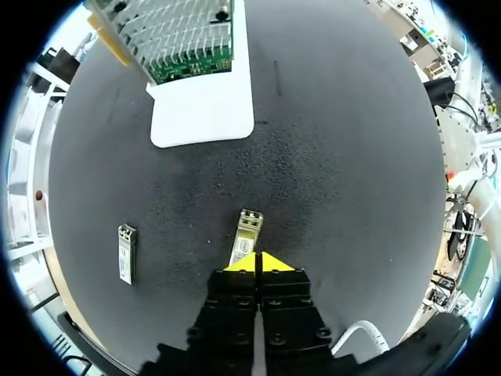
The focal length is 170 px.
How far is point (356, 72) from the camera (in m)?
0.13
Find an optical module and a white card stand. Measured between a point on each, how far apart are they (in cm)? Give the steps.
Optical module: at (247, 231), depth ≈ 10.8 cm
White card stand: at (203, 117), depth ≈ 10.8 cm
Offset across the image ≈ 8.7 cm
Depth offset = 10.8 - 10.8 = 0.0 cm
Straight-line distance = sqrt(offset across the image^2 + depth offset^2) = sqrt(8.7^2 + 0.0^2) = 8.7 cm
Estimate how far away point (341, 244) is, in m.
0.12
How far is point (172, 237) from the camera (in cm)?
11.0
